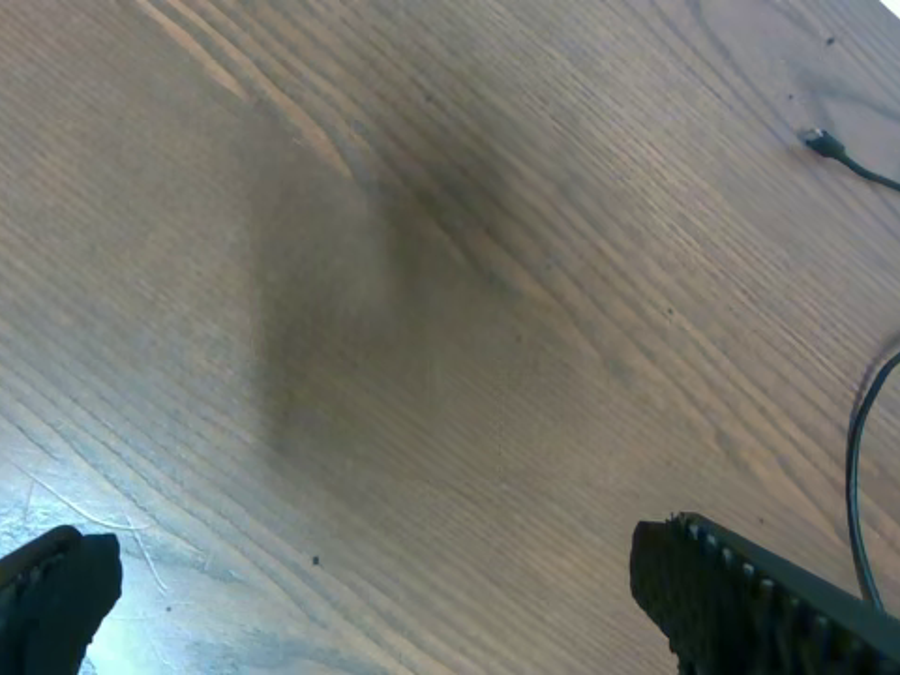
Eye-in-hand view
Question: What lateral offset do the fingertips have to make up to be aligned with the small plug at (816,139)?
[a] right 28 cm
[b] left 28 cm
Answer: a

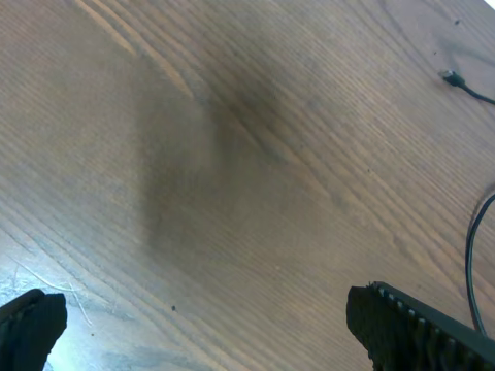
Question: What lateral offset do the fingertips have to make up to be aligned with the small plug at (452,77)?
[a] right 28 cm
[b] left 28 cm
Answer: a

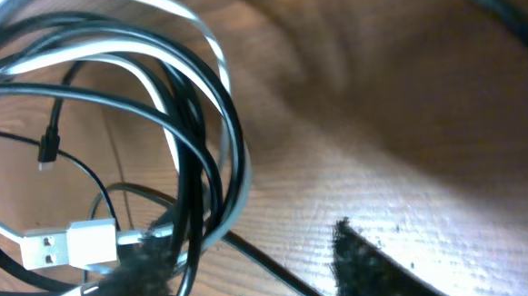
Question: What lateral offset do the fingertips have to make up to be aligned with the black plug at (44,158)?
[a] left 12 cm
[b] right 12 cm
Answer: a

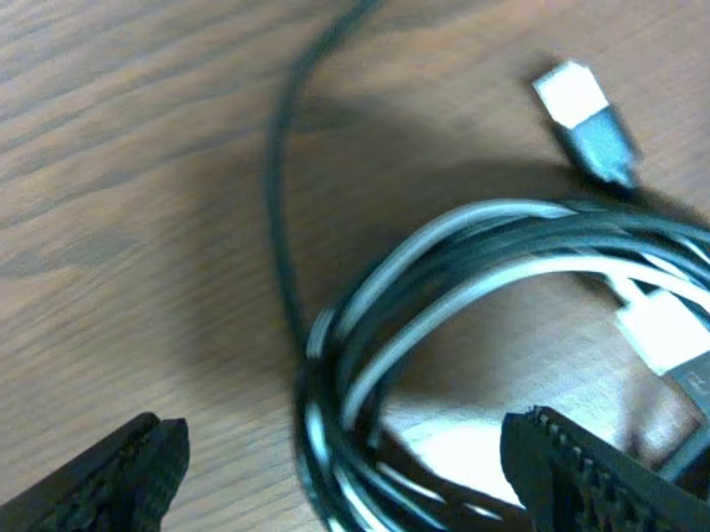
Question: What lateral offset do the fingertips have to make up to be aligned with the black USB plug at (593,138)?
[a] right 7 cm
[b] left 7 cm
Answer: a

